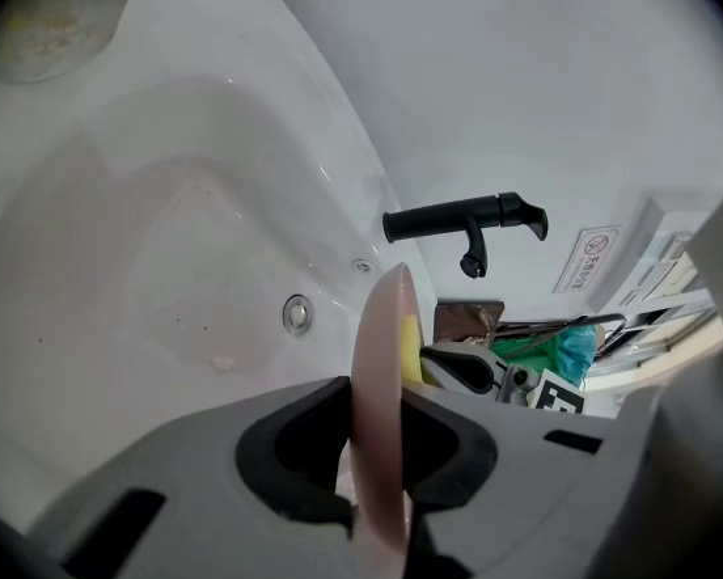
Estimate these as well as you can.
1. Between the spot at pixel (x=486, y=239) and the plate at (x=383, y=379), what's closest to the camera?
Of the spot at pixel (x=486, y=239) and the plate at (x=383, y=379), the one in front from the camera's view is the plate at (x=383, y=379).
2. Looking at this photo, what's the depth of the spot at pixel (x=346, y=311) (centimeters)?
Measured from the camera, the spot at pixel (x=346, y=311) is 38.2 cm away.
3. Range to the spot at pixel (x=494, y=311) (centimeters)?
The depth of the spot at pixel (x=494, y=311) is 54.0 cm.
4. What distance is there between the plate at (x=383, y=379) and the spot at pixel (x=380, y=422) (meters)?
A string stretched from the plate at (x=383, y=379) to the spot at pixel (x=380, y=422) would measure 0.021 m.
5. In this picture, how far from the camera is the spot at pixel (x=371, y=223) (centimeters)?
Measured from the camera, the spot at pixel (x=371, y=223) is 24.4 cm away.
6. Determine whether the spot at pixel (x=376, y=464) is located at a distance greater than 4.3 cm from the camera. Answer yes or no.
yes
